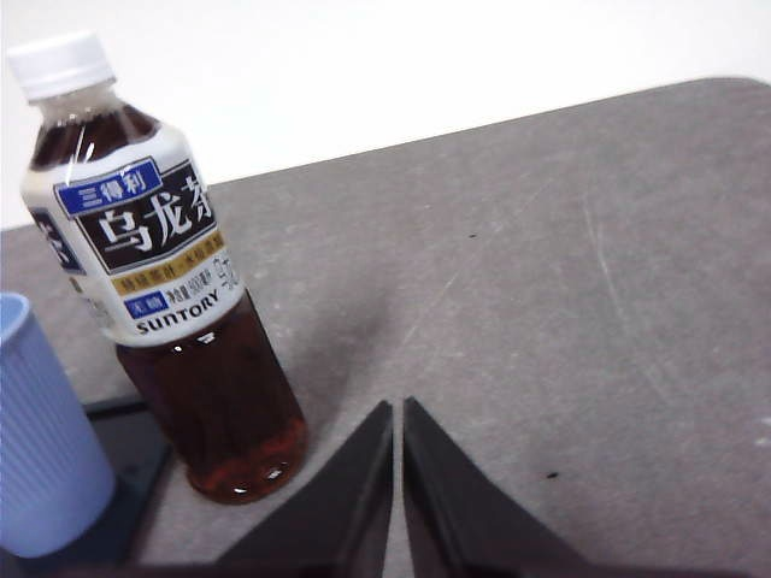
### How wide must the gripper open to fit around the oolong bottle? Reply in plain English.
Something like 2.2 inches.

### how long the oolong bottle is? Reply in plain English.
Somewhere around 8.3 inches.

